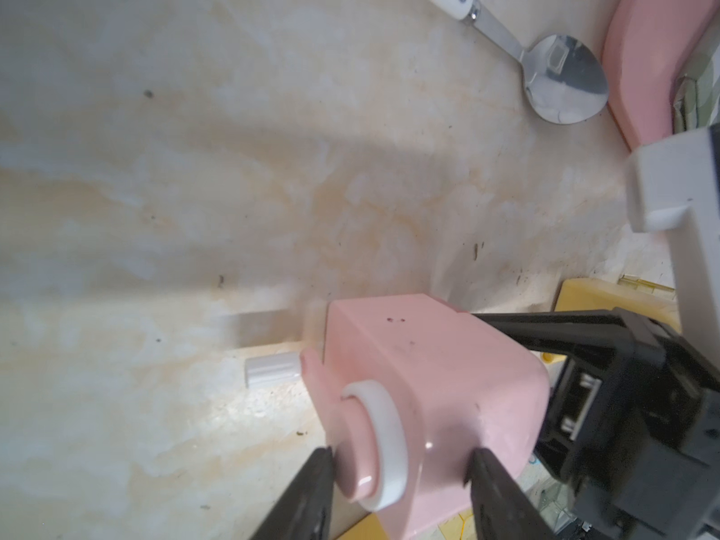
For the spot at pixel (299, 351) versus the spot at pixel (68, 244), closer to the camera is the spot at pixel (68, 244).
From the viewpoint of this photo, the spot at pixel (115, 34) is nine centimetres away.
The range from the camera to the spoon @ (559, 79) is fifteen centimetres.
